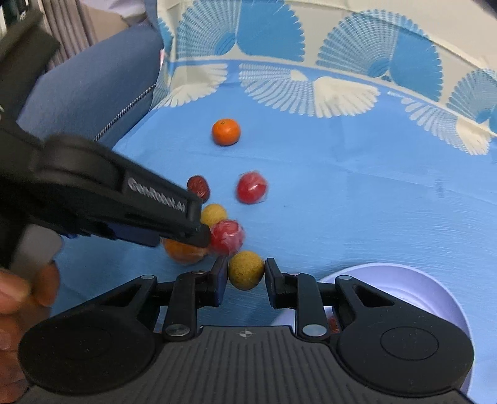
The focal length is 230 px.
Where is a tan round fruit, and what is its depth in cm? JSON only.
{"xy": [245, 268], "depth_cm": 13.3}
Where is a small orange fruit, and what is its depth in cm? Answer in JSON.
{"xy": [226, 131], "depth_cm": 28.9}
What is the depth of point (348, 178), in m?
0.25
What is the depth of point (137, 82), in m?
0.36
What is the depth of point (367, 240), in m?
0.20
